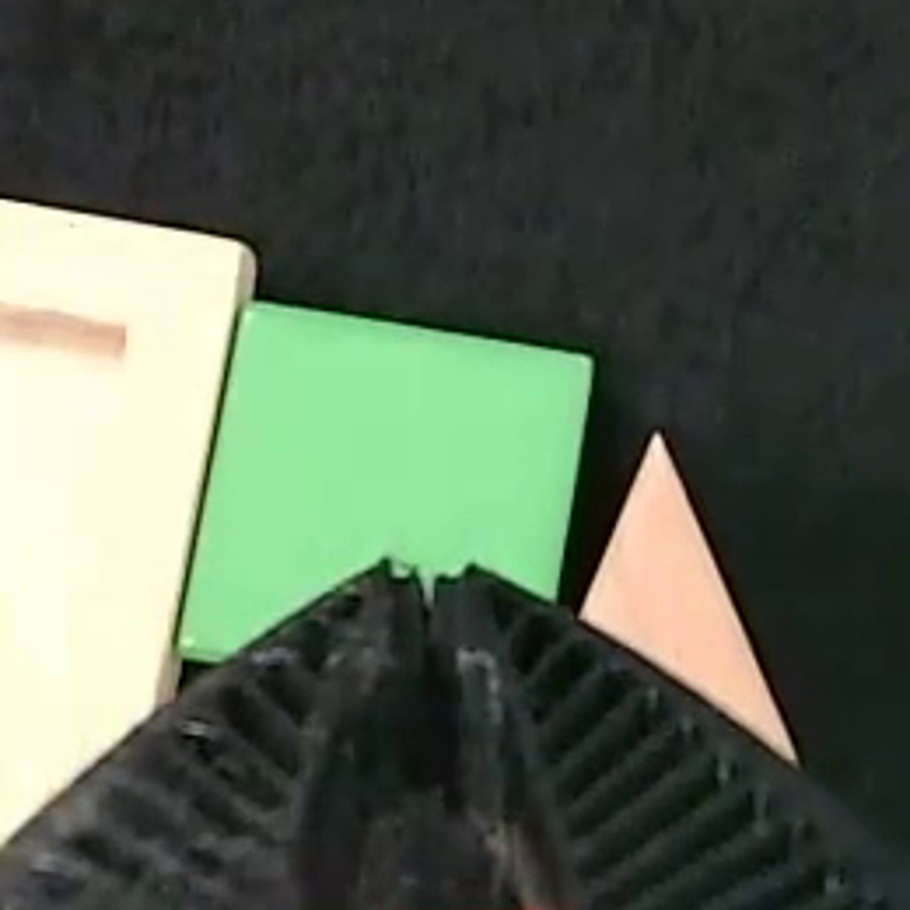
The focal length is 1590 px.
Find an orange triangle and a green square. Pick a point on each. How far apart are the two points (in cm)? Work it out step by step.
Orange triangle: pixel (656, 596), depth ≈ 15.6 cm
Green square: pixel (407, 442), depth ≈ 15.5 cm
Offset across the image ≈ 2.9 cm
Depth offset = 15.6 − 15.5 = 0.1 cm
Distance = √(offset across the image² + depth offset²) = √(2.9² + 0.1²) = 2.9 cm
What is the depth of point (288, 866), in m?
0.10
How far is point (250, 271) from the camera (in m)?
0.16
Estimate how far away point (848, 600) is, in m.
0.16
